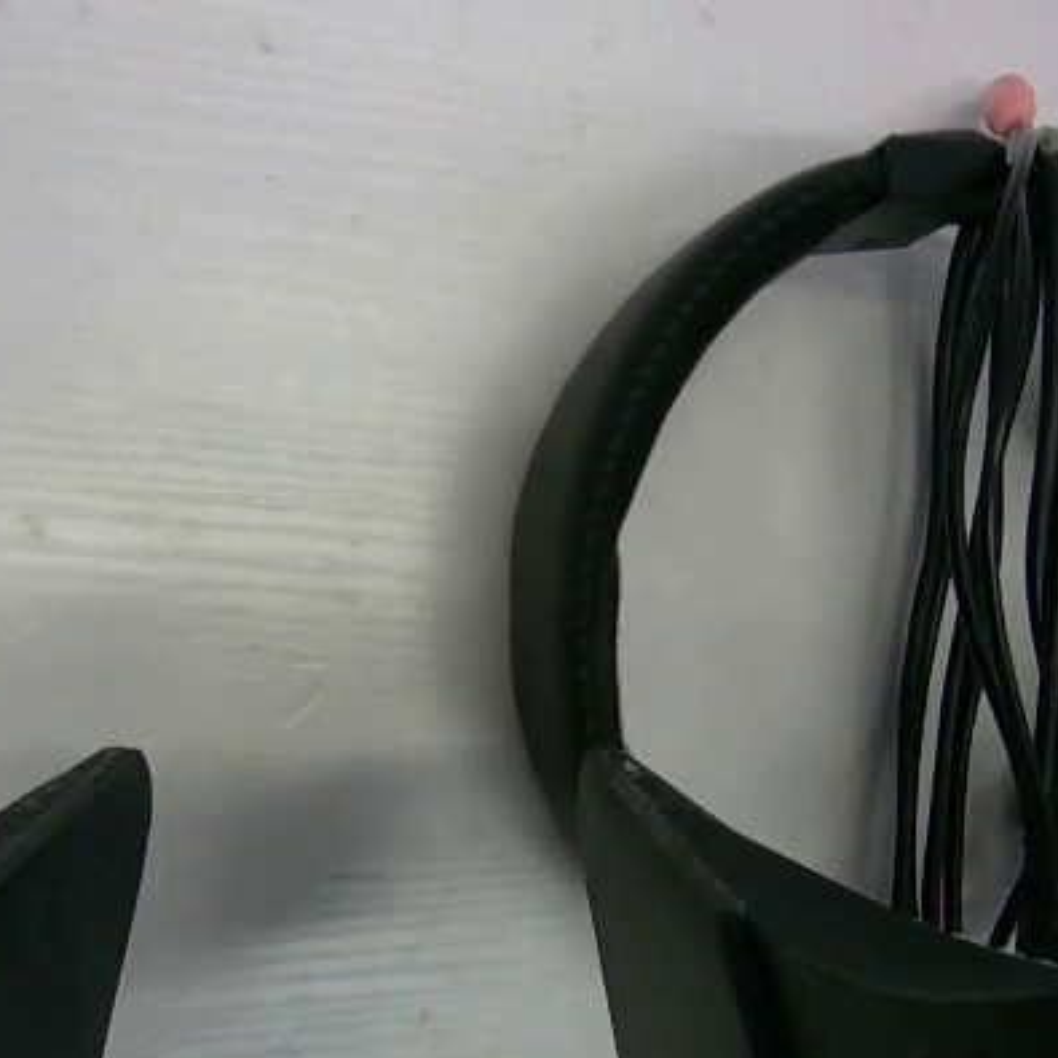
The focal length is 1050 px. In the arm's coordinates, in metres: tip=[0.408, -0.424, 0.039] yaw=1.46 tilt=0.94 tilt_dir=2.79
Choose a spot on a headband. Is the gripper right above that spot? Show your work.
Headband: pixel (569, 537)
Going straight down, the gripper lands at: (306, 755)
Error right in the picture: about 0.035 m
Error up in the picture: about 0.035 m
Picture right, in the arm's axes = (cos(yaw), sin(yaw)) = (cos(1.46), sin(1.46)) = (0.111, 0.994)
Picture up, in the arm's axes = (-sin(yaw), cos(yaw)) = (-0.994, 0.111)
Move = error right * picture right + error up * picture up = 0.035 * (0.111, 0.994) + 0.035 * (-0.994, 0.111) = (-0.031, 0.039) m
Target = tip + move = (0.408, -0.424) + (-0.031, 0.039) = (0.377, -0.385) m
Length of the move = sqrt((-0.031)^2 + 0.039^2) = 0.050 m
Lined up (within 0.02 m)? 0.050 >= 0.02, so no
